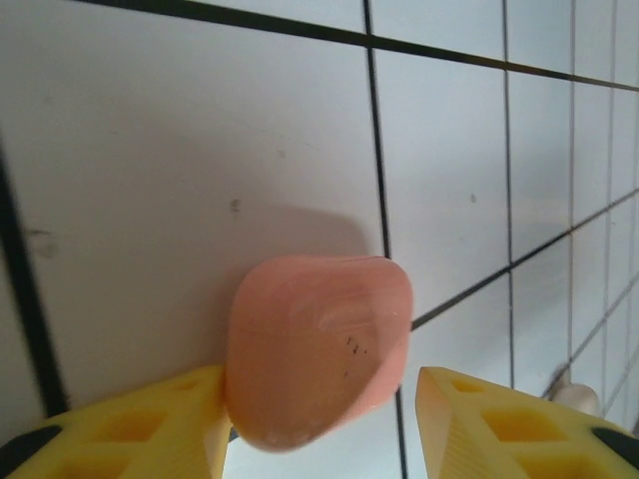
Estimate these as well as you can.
How far away does the salmon-pink charging case located at column 318, row 349 sit from the point where this was shot? In inches, please. Format: JSON
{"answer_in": 3.5}
How far away does the spot at column 394, row 161 sit from the point where this was shot? In inches, please. Format: JSON
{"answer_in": 5.3}
How far away does the spot at column 121, row 290 sit from the point where this was shot? In inches, please. Format: JSON
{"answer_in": 3.1}
